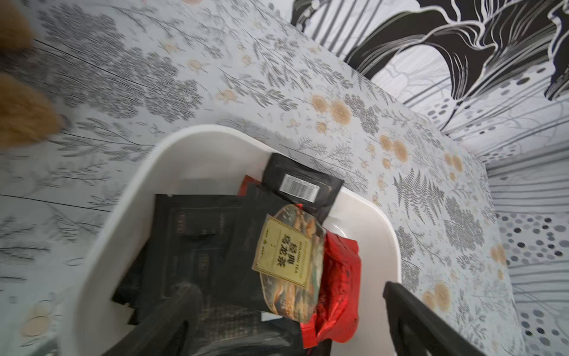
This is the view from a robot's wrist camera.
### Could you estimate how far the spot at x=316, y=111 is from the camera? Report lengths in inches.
11.9

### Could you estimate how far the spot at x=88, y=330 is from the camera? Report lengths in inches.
4.1

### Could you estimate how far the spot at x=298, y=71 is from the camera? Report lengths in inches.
12.0

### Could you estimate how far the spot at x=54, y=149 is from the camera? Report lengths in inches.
6.2

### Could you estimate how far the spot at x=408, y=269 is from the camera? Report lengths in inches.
12.2

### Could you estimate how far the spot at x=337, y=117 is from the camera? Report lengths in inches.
12.6

